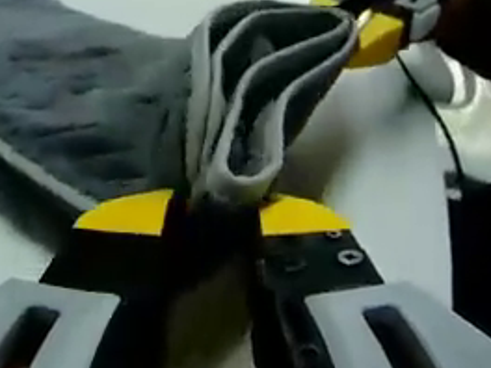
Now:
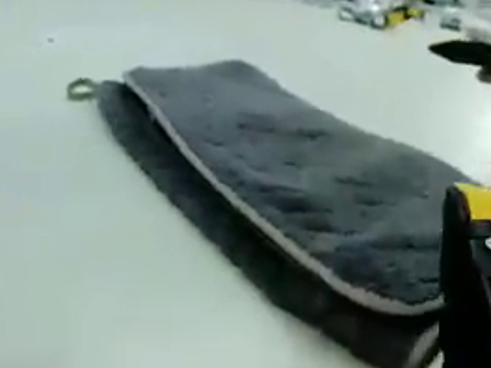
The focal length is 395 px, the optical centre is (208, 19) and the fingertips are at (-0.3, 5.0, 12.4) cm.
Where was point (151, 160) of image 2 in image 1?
out of view
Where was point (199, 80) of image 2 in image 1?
out of view
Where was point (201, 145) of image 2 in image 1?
out of view
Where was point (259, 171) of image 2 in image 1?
[38, 111]
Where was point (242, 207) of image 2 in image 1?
[19, 162]
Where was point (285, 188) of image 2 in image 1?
[72, 127]
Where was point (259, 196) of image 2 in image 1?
[40, 143]
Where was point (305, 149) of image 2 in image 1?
[93, 72]
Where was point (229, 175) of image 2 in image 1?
[1, 123]
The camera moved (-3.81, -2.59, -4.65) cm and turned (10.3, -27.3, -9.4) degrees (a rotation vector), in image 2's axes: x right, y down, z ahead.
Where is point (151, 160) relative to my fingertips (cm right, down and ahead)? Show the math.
In image 1: out of view, so can't triangulate
Depth by eye ≈ 26.7 cm
Right of the camera ≈ -4.0 cm
Down from the camera ≈ 10.1 cm
Offset = (right, down, depth) - fingertips = (-4.0, 10.1, 26.7) - (-0.3, 5.0, 12.4) = (-3.7, 5.1, 14.3) cm
Is that point where the fingertips would close? no
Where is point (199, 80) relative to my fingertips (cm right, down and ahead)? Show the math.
In image 1: out of view, so can't triangulate
Depth by eye ≈ 38.1 cm
Right of the camera = (x - centre x) · depth / focal length = (199 - 208) · 38.1 / 395 = -0.9 cm
Down from the camera = (y - centre y) · depth / focal length = (80 - 19) · 38.1 / 395 = 5.9 cm
Offset = (right, down, depth) - fingertips = (-0.9, 5.9, 38.1) - (-0.3, 5.0, 12.4) = (-0.6, 0.9, 25.7) cm
Is that point where the fingertips would close? no
